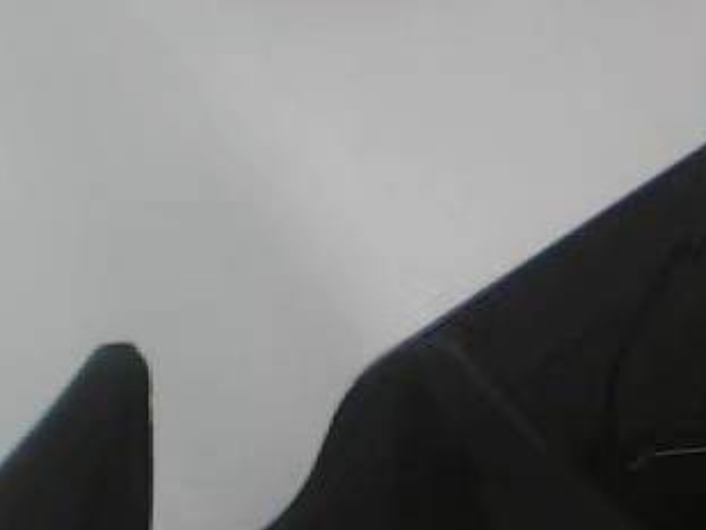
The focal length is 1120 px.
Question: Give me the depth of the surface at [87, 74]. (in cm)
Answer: 43.3 cm

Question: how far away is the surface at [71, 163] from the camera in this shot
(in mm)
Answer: 423 mm

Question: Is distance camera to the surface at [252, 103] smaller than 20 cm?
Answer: No

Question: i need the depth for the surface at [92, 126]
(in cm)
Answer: 42.8 cm

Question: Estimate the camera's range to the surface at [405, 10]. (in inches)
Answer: 18.0 in

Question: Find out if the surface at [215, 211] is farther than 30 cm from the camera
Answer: Yes

